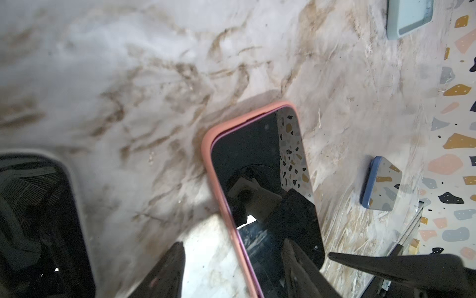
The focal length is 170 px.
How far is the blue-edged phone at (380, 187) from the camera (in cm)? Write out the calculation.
Actual size ≈ 7.0 cm
Edges: (374, 209), (389, 161)
Apparent size = sqrt((389 - 374)^2 + (209 - 161)^2) = 50 px
Distance = focal length * actual size / apparent size = 170 * 7.0 / 50 = 23.8 cm
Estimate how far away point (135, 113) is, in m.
0.078
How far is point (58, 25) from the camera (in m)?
0.061
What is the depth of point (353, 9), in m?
0.159
